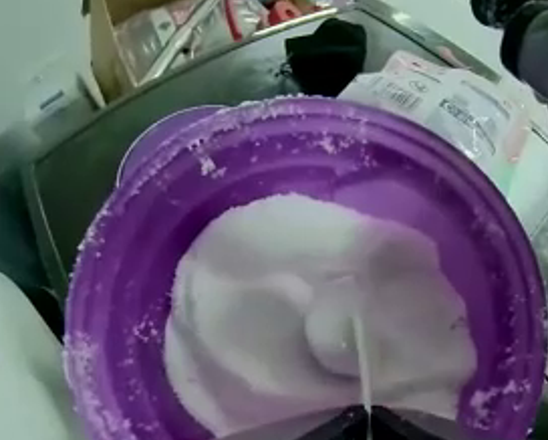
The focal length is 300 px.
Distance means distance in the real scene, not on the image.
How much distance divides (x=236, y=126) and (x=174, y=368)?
4.53 inches

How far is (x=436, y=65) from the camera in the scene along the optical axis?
40.7 centimetres

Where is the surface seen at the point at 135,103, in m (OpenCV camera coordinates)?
(-0.187, -0.154, 0.407)

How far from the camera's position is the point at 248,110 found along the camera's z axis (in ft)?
0.429

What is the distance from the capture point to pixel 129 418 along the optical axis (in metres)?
0.093

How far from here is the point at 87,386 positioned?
8.8cm

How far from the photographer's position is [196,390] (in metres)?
0.137

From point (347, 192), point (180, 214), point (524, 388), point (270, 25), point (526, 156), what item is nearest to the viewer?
point (524, 388)

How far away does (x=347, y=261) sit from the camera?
158 mm

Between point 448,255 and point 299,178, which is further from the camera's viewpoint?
point 299,178

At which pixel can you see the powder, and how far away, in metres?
[297,311], 0.151 metres

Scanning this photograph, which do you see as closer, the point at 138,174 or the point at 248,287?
the point at 138,174

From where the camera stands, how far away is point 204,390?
0.448 ft

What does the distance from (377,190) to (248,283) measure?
83 millimetres

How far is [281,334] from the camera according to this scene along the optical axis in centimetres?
14.5

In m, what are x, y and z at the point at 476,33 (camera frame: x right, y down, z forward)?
(1.601, -1.679, 2.057)

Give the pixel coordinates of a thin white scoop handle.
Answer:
(363,360)

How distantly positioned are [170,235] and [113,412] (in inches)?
3.15

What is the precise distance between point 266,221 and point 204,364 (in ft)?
0.266
